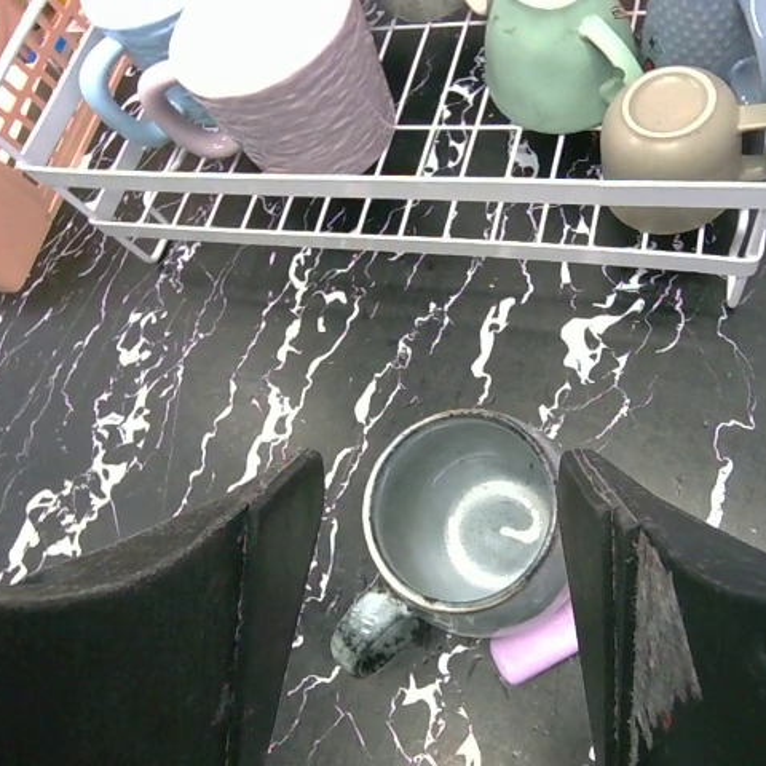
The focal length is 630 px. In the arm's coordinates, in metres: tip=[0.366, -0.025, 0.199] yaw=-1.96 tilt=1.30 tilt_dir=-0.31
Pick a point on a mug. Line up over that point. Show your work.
Mug: at (288, 75)
Going straight down, the gripper lands at: (539, 561)
Gap right in the image ~ -0.093 m
Gap up in the image ~ 0.211 m
Image right, in the arm's axes = (cos(yaw), sin(yaw)) = (cos(-1.96), sin(-1.96)) = (-0.379, -0.925)
Image up, in the arm's axes = (-sin(yaw), cos(yaw)) = (0.925, -0.379)
Move = gap right * image right + gap up * image up = -0.093 * (-0.379, -0.925) + 0.211 * (0.925, -0.379) = (0.230, 0.006) m
New position = tip + move = (0.366, -0.025) + (0.230, 0.006) = (0.596, -0.019) m
Distance to move = sqrt(0.230**2 + 0.006**2) = 0.230 m
Lined up before moving (within 0.02 m)? 0.230 >= 0.02, so no
